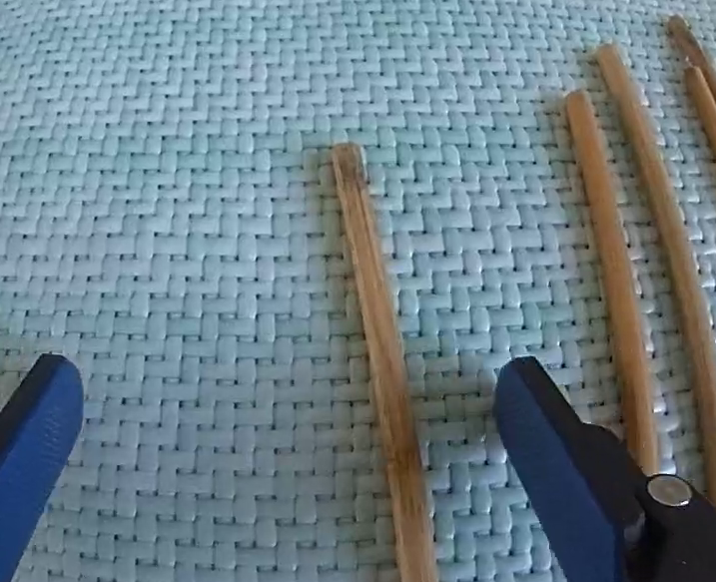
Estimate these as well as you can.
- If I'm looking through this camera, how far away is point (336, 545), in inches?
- Estimated at 4.4 in.
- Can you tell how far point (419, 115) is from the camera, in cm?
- Approximately 15.0 cm.
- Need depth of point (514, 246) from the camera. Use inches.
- Point (514, 246) sits about 5.4 in away.
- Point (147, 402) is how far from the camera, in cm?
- Close to 12.0 cm.
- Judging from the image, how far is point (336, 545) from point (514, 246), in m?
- Around 0.075 m.
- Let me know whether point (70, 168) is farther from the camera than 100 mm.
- yes
